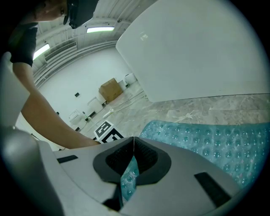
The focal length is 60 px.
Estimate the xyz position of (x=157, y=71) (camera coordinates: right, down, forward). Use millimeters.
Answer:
(150, -225, 368)

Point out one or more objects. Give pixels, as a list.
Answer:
- mat [215,143]

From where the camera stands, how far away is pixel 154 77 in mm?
408

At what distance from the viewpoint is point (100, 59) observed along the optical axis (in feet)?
8.435

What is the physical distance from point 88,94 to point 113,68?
6.125 ft

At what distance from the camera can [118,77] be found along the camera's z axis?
317.8 centimetres

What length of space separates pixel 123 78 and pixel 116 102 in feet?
7.897

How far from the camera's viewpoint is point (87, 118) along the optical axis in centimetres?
231.6

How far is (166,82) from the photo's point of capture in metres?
0.383

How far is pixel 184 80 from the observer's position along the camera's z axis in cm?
30.0

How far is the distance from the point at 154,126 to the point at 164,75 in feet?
1.059

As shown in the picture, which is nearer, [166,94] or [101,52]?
[166,94]

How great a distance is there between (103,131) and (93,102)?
2.146 metres

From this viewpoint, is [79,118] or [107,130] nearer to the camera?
[107,130]

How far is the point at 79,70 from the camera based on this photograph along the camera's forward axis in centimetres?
206.1

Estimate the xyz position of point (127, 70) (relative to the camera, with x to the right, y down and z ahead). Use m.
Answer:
(-0.444, -2.163, 3.494)

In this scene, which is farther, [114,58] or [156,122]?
[114,58]

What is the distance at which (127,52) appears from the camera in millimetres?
379
